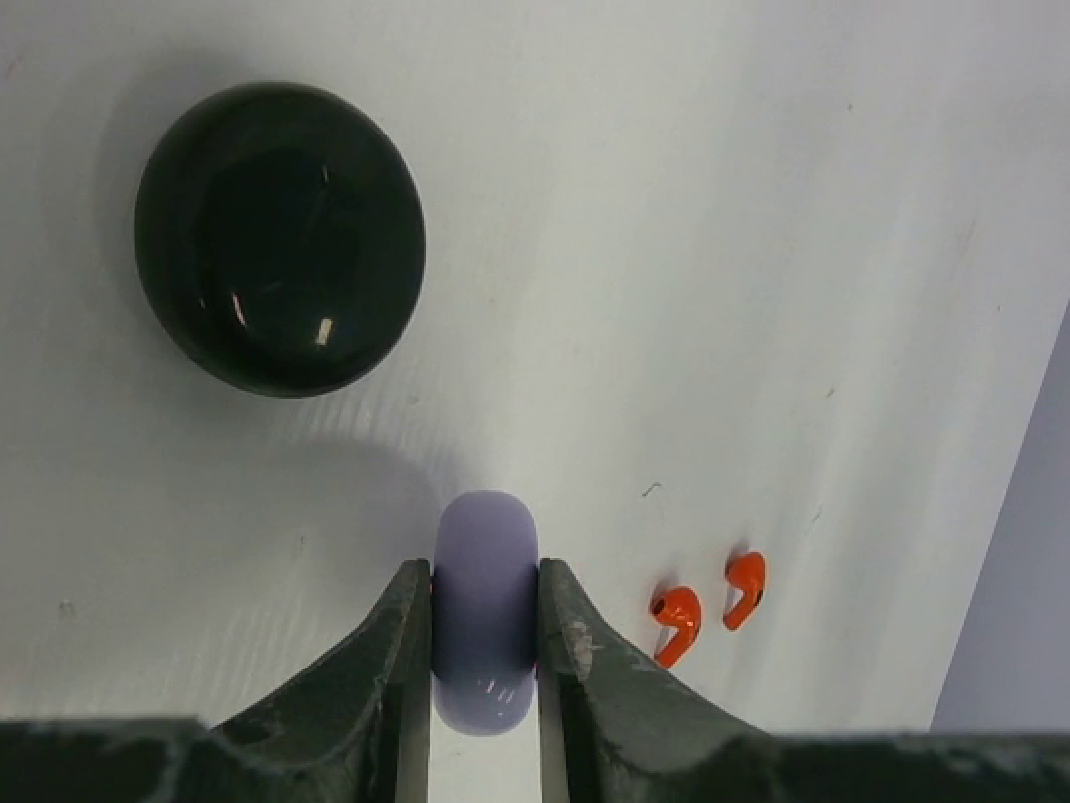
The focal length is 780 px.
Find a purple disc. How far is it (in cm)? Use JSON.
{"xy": [487, 529], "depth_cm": 14.5}
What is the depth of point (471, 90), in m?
0.158
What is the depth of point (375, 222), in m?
0.128
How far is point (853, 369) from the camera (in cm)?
33.2
